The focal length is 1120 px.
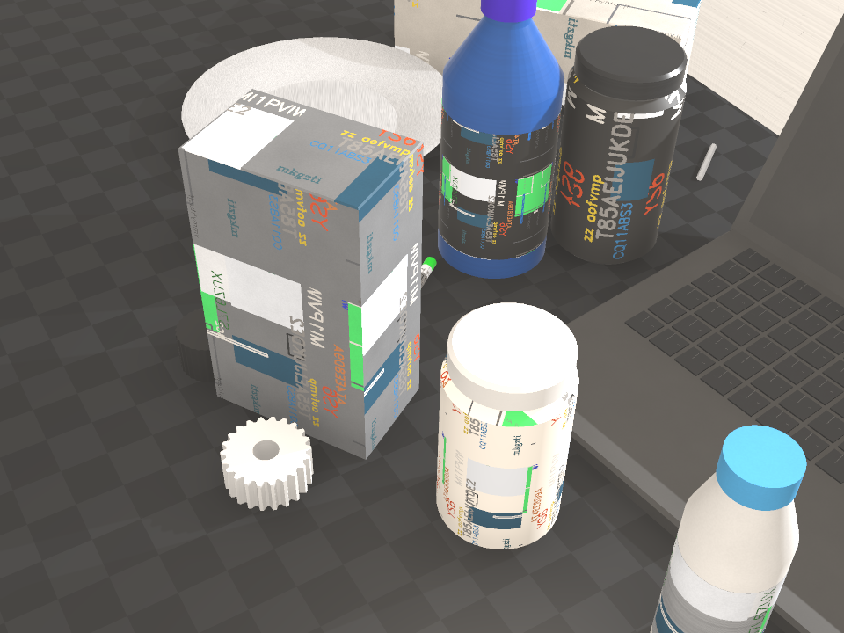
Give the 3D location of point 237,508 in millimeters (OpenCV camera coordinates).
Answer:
(-92, 95, 557)

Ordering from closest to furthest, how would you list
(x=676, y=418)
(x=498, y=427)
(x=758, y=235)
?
(x=498, y=427) → (x=676, y=418) → (x=758, y=235)

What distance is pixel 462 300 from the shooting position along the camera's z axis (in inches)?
26.56

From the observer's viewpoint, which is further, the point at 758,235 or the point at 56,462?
the point at 758,235

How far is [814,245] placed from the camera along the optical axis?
0.673 metres

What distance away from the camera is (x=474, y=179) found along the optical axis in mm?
644

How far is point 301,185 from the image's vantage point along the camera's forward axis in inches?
19.01

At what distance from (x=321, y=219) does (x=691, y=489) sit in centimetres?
22.9

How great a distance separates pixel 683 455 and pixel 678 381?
2.08 inches

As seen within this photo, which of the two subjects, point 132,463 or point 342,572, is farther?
point 132,463

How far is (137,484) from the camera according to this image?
567 millimetres

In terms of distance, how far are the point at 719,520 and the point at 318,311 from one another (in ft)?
0.680

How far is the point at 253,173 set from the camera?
1.606 feet

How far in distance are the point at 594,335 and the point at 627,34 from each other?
0.572 ft

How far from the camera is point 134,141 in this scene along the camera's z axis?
79.4 centimetres

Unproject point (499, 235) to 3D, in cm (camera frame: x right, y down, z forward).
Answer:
(4.6, -4.8, 66.7)

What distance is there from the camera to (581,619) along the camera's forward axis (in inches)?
20.22
